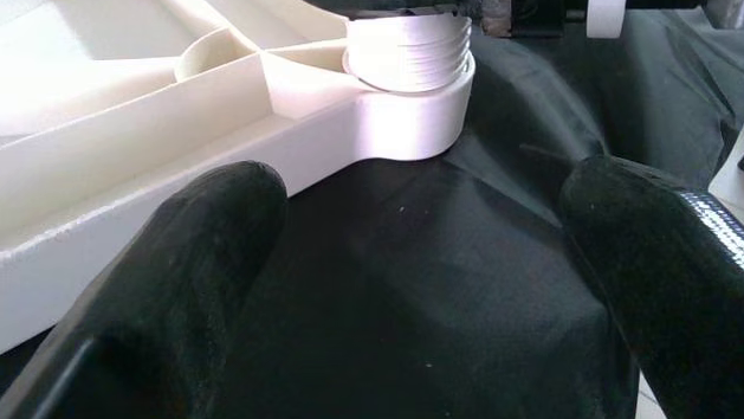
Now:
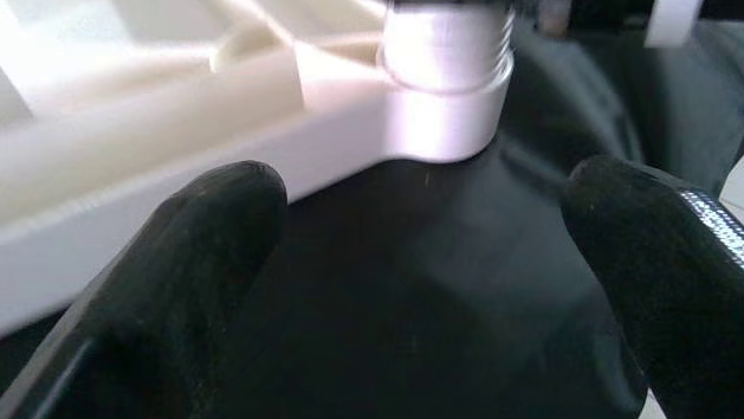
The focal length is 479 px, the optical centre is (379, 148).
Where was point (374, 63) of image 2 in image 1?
[341, 68]
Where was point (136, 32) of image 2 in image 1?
[93, 43]
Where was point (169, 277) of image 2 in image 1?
on the gripper
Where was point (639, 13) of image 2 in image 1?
moved
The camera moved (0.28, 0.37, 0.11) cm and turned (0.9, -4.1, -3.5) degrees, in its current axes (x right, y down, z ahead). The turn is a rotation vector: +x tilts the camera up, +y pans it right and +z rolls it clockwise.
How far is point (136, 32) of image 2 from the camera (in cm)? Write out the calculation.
In image 1: (93, 43)
Lens distortion: small
With the camera's turn undone = (93, 43) rotated by (-0.9, 4.1, 3.5) degrees = (145, 39)
Shift in x = 145 − 136 = 9 px, too small to triangulate
Depth ≈ 25.1 cm
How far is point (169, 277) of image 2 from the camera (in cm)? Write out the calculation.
In image 1: it moves with the camera, so can't triangulate
Depth ≈ 6.2 cm
